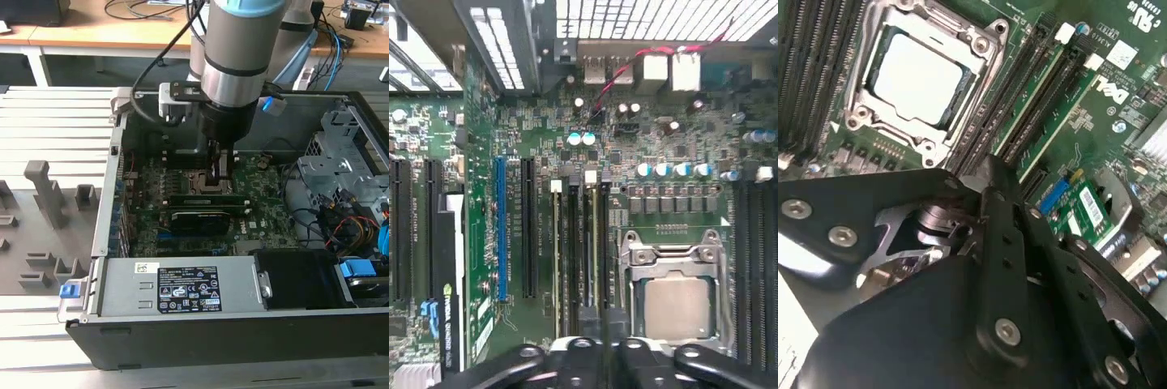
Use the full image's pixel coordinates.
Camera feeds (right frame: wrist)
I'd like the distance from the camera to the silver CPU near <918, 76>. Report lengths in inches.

7.3 inches

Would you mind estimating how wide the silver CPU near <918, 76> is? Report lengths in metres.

0.045 metres

